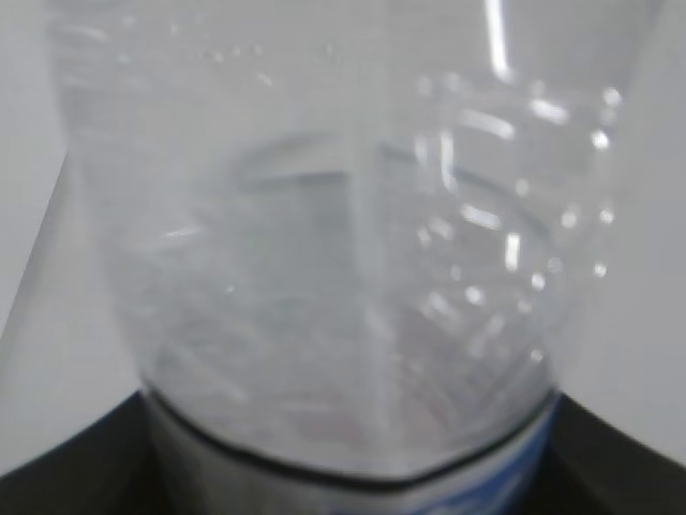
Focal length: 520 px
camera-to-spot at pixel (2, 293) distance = 0.191 metres.
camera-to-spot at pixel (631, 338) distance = 0.189 metres.
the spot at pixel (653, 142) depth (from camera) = 0.228 metres.
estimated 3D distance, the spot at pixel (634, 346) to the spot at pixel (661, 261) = 0.035 metres.
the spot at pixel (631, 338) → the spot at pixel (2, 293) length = 0.226 metres.
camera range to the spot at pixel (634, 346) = 0.188 metres.
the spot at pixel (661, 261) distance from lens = 0.197 metres.
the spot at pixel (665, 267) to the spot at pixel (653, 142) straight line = 0.064 metres.
